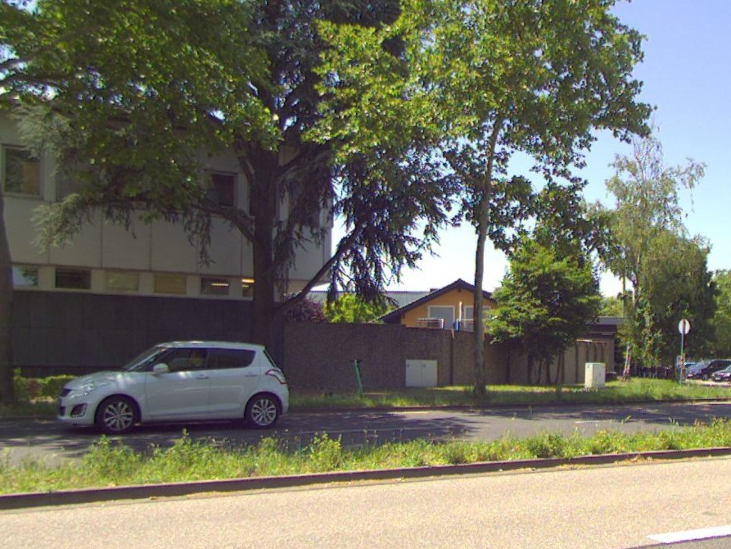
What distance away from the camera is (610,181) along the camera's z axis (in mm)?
43515

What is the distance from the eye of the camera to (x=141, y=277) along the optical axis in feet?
90.2

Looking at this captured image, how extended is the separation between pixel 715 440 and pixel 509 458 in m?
3.62

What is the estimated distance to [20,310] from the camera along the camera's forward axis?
25.9 meters

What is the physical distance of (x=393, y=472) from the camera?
8910mm

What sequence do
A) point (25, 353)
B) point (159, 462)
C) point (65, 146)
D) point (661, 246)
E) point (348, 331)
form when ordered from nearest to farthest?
point (159, 462), point (65, 146), point (25, 353), point (348, 331), point (661, 246)

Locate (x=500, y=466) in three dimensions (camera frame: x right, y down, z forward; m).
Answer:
(1.59, 2.17, 9.26)

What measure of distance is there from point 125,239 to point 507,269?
1820 centimetres

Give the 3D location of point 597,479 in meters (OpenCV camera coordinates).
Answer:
(2.50, 2.11, 8.34)

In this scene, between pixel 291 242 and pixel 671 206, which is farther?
pixel 671 206

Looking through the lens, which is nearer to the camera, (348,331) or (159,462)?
(159,462)

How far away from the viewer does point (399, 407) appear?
1773 cm

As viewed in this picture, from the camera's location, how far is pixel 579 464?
9.58 m

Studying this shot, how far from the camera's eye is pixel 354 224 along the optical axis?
83.3 ft

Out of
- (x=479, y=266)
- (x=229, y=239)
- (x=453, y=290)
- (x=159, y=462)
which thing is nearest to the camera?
(x=159, y=462)

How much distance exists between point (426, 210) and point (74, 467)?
13586 millimetres

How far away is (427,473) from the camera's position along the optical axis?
8901 millimetres

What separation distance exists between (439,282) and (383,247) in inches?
1510

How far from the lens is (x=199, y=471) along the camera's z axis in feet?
27.6

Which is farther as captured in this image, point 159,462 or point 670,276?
point 670,276

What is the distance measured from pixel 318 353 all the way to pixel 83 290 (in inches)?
325

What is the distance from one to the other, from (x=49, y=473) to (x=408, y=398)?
1176cm

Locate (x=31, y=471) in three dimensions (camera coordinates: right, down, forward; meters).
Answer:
(-3.29, 1.88, 8.16)
